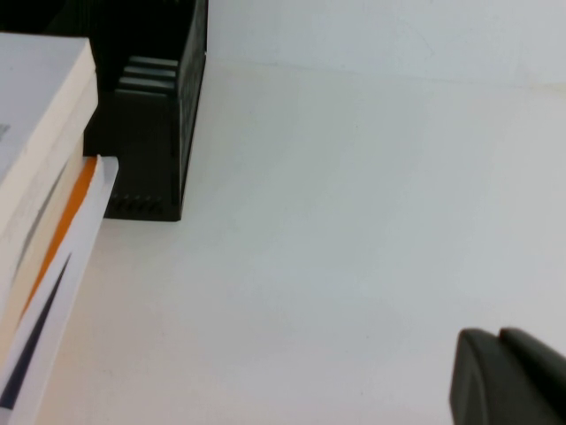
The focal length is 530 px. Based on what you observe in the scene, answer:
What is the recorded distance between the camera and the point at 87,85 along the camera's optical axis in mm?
255

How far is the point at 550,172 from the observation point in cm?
46.7

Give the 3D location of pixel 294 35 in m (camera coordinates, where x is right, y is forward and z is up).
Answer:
(0.019, 0.551, 0.189)

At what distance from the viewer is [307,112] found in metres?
0.488

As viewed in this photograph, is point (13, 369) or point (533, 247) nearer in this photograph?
point (13, 369)

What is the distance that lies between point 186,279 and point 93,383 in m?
0.080

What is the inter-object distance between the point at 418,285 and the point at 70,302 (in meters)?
0.208

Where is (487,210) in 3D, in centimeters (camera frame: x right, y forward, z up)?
(16.3, 41.1, 0.7)

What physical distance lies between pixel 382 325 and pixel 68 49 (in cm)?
22.0

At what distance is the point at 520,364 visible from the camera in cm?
9.6

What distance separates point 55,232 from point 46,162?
4.4 centimetres

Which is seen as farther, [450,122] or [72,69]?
[450,122]

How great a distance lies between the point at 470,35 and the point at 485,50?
2.6 centimetres

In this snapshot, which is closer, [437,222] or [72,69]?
[72,69]

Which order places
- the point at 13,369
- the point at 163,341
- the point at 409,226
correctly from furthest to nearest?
the point at 409,226, the point at 163,341, the point at 13,369

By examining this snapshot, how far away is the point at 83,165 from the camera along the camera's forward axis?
0.280 m

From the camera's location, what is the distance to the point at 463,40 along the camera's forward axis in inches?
22.12

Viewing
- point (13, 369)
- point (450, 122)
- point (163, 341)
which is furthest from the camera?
point (450, 122)

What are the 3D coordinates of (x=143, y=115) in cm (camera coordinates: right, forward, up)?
(-7.4, 29.8, 5.8)

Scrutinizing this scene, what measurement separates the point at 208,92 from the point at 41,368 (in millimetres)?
329

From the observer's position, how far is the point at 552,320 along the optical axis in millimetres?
332

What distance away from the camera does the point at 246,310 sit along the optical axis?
0.303m

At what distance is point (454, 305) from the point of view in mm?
331
